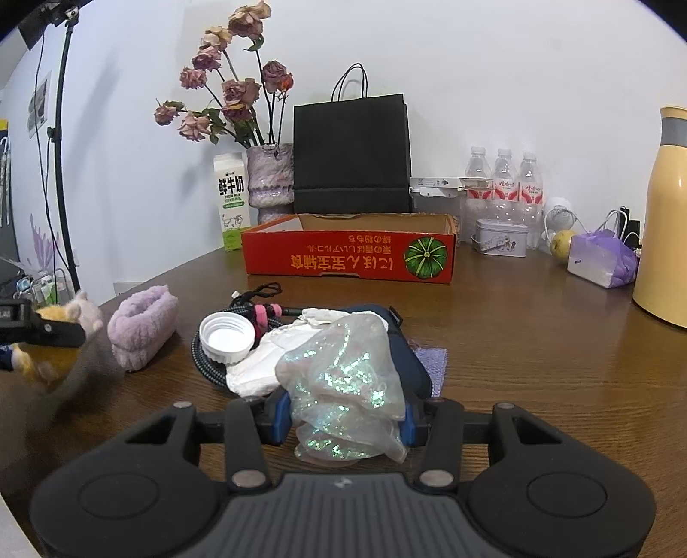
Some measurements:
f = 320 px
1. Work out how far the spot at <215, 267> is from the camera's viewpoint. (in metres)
0.58
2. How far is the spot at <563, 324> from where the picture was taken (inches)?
12
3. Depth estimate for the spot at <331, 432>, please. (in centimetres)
11
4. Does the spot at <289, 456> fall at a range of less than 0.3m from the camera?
yes
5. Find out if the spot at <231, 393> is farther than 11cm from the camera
yes
